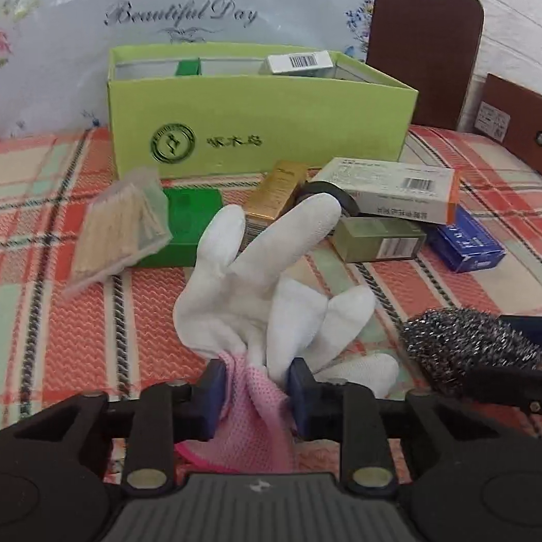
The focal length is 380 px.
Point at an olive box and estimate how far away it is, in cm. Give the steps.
Position in the image: (377, 239)
Opposite edges: (376, 217), (379, 261)
Size in the image = sqrt((379 - 376)^2 + (261 - 217)^2) = 44 px
Actual size: about 3.0 cm
Depth = focal length * actual size / size in the image = 380 * 3.0 / 44 = 25.9 cm
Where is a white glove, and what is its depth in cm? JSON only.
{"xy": [264, 280], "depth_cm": 15.9}
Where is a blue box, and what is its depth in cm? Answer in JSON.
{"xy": [466, 239], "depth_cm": 26.3}
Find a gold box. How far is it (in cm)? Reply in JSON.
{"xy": [274, 192], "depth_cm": 25.2}
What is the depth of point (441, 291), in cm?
24.1
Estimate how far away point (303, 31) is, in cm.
39.8
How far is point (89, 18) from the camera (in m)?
0.318
